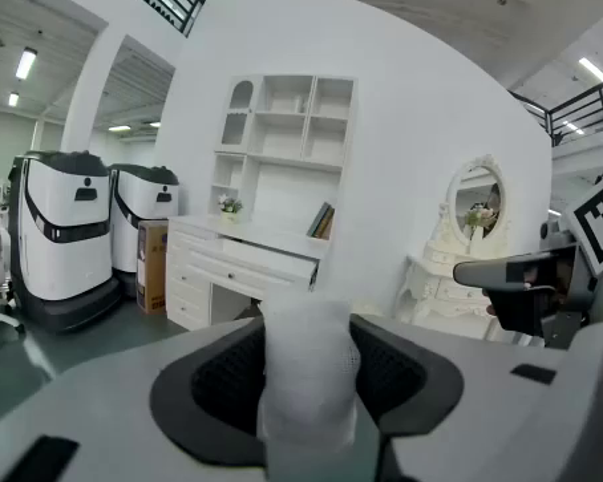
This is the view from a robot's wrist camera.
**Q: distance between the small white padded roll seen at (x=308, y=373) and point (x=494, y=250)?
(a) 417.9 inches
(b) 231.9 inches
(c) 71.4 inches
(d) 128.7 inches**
c

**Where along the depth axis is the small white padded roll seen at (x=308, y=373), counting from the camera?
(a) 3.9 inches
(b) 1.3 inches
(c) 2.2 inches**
a

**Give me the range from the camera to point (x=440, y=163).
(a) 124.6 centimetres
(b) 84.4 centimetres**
a

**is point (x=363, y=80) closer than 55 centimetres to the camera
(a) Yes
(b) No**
b

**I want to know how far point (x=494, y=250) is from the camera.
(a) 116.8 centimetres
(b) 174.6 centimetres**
a

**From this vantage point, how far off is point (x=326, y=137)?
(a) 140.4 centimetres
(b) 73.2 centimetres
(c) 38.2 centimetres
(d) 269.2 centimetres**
a

